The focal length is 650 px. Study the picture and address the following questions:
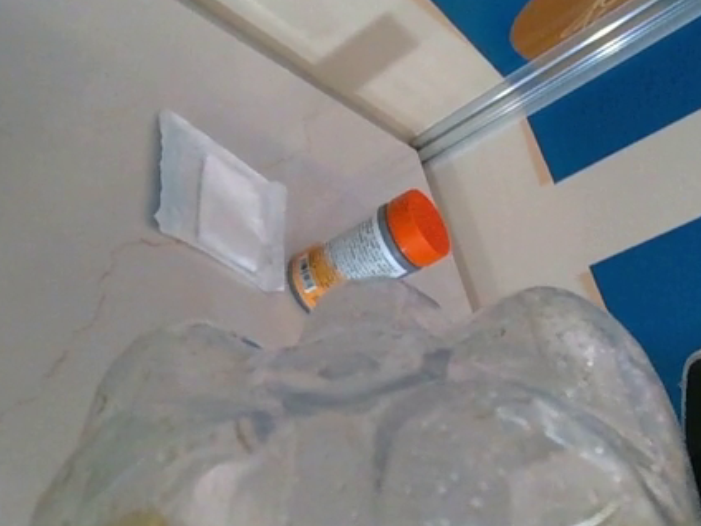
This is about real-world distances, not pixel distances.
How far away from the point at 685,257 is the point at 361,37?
412mm

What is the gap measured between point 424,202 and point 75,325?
238 mm

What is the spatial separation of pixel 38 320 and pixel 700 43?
0.724m

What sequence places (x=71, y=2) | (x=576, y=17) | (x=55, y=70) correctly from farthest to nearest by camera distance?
1. (x=576, y=17)
2. (x=71, y=2)
3. (x=55, y=70)

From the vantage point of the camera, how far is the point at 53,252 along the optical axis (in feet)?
1.057

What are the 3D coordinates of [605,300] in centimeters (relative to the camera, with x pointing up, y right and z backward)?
(-4.2, 28.8, -72.2)

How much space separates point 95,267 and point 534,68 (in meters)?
0.618

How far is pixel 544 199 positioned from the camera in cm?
78.5

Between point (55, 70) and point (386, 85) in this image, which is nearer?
point (55, 70)

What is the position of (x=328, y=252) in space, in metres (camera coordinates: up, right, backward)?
(0.007, -0.015, -0.455)

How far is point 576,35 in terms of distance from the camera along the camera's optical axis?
761 mm

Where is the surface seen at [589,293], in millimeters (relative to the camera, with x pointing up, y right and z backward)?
(-35, 273, -734)

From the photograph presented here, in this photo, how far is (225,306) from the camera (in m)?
0.405

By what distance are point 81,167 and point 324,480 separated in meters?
0.338

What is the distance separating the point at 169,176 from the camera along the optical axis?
41.3 cm

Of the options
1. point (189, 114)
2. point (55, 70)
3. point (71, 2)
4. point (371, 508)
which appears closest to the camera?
point (371, 508)

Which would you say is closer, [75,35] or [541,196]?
[75,35]

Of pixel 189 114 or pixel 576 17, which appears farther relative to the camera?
pixel 576 17

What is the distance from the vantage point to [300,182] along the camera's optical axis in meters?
0.547

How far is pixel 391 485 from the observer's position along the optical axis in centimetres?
6.4

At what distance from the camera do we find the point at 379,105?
0.784 metres

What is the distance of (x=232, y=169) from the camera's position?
46.7cm

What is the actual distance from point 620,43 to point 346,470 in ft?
2.618
